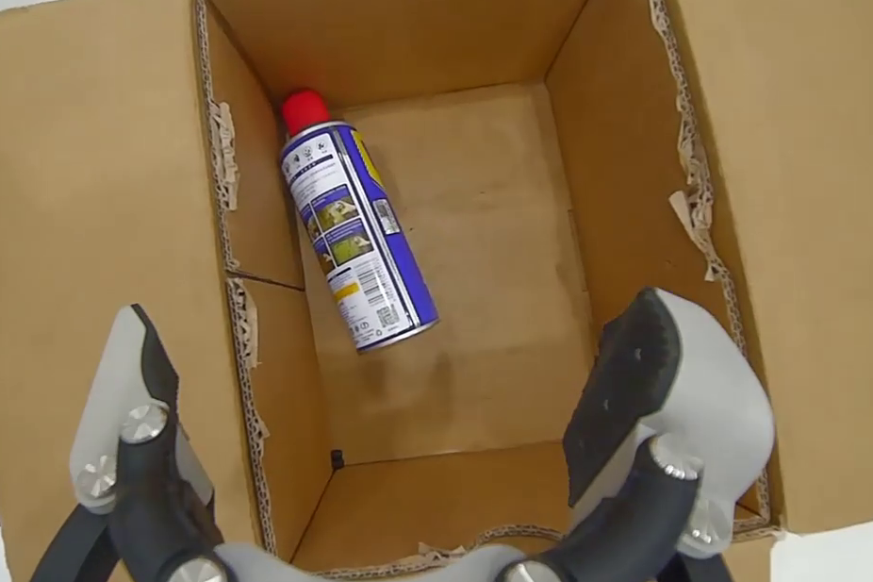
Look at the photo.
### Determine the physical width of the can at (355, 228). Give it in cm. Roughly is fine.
Approx. 6 cm

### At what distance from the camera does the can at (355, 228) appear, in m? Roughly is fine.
Approx. 0.30 m

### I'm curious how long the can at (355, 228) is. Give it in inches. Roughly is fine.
Approx. 8 in

